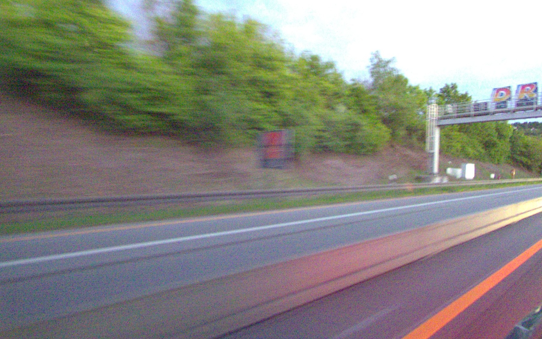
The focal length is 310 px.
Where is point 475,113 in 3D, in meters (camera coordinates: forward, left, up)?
(28.35, -18.90, 4.99)

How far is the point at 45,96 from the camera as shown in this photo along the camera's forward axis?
16.9 m

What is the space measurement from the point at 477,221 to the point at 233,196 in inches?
305

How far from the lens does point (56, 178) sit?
12366 mm

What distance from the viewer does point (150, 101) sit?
17928 mm

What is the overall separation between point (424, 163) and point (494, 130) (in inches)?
1467

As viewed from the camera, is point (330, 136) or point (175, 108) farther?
point (330, 136)

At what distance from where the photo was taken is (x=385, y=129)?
34.7m

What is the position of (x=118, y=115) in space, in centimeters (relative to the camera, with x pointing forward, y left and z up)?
(1632, 796, 269)

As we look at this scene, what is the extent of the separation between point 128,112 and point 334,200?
11370 millimetres

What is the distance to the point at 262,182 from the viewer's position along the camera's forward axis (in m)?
18.1

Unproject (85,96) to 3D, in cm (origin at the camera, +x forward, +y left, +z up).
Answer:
(1599, 946, 358)

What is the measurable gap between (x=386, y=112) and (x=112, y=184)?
31.3 metres

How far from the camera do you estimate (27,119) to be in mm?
14794

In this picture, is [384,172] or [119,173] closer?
[119,173]

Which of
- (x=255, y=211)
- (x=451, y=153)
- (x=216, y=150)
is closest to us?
(x=255, y=211)

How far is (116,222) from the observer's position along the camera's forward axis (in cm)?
898

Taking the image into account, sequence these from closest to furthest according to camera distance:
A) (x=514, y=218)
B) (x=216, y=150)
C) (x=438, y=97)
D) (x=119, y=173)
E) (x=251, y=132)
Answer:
(x=514, y=218) < (x=119, y=173) < (x=216, y=150) < (x=251, y=132) < (x=438, y=97)

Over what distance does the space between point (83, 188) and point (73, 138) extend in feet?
13.1

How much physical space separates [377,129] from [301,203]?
73.2 ft

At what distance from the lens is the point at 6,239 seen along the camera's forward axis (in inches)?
273

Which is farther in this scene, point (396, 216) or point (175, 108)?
point (175, 108)

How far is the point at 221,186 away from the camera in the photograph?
16176 mm
